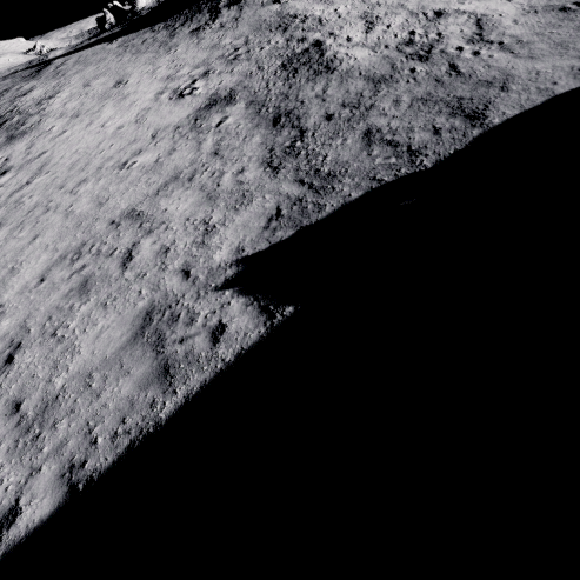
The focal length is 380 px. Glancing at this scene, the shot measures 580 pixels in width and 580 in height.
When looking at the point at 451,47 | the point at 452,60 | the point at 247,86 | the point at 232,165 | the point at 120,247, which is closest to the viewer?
the point at 120,247

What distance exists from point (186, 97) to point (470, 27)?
42.1 feet

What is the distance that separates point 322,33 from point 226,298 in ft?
59.7

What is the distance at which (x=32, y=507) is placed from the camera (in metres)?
5.91

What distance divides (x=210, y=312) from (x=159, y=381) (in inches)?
65.7

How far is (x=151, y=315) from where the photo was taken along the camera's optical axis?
8.34m

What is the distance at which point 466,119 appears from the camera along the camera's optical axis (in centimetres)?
1030

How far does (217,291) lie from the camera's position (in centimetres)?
830

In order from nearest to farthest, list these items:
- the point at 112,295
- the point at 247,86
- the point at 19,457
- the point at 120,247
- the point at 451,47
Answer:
the point at 19,457
the point at 112,295
the point at 120,247
the point at 451,47
the point at 247,86

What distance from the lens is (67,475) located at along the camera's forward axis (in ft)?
20.1

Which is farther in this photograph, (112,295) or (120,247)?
(120,247)

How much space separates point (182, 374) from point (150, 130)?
12.7m

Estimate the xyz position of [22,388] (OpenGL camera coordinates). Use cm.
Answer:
(-534, -196, -781)

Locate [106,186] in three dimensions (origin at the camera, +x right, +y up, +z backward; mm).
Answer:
(-6333, 3605, -13120)

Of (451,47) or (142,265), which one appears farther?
(451,47)

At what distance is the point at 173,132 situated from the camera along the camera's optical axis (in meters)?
15.0

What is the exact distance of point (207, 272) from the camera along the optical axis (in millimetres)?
8896

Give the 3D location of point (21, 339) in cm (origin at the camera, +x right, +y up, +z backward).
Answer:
(-611, -111, -885)

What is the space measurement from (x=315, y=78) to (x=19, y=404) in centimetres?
1516

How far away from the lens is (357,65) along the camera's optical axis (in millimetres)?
15556

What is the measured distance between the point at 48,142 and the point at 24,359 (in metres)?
13.1

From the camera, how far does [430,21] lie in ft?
56.1

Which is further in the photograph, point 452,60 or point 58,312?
point 452,60
